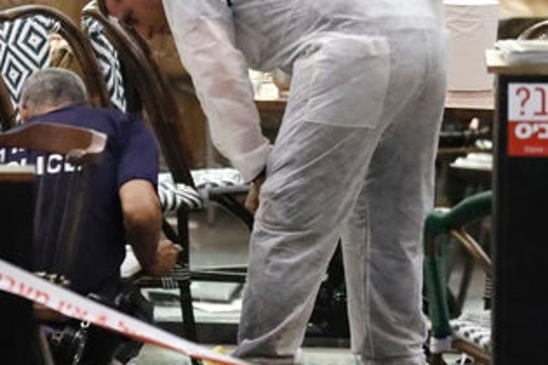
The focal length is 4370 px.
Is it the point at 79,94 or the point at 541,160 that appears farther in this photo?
the point at 79,94

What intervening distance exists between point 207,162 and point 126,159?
5771mm

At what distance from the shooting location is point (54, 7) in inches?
747

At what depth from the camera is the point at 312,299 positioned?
549 inches

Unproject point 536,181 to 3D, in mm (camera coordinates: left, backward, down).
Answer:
(-662, -11008, -2)

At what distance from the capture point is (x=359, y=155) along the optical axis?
1364cm

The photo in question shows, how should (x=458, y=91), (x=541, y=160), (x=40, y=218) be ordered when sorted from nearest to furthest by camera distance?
(x=541, y=160) → (x=40, y=218) → (x=458, y=91)

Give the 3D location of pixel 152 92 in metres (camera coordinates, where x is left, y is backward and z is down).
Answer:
(0.46, -16.46, -0.34)

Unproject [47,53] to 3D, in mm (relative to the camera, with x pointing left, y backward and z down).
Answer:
(872, -16846, -500)

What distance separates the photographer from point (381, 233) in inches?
569

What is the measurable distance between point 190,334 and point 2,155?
13.0ft

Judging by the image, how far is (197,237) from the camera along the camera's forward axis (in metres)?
20.2

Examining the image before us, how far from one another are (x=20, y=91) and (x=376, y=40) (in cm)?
313

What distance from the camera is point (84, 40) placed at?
16833mm

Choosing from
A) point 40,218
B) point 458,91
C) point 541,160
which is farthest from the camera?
point 458,91

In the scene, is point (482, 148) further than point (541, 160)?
Yes

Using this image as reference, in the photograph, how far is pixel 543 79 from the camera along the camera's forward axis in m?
11.0

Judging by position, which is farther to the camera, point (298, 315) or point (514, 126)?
point (298, 315)

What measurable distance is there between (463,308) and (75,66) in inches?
77.3

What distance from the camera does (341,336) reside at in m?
17.7

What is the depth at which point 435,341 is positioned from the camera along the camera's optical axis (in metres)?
11.9

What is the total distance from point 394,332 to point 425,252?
8.78 ft

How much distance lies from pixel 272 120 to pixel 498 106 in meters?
7.90
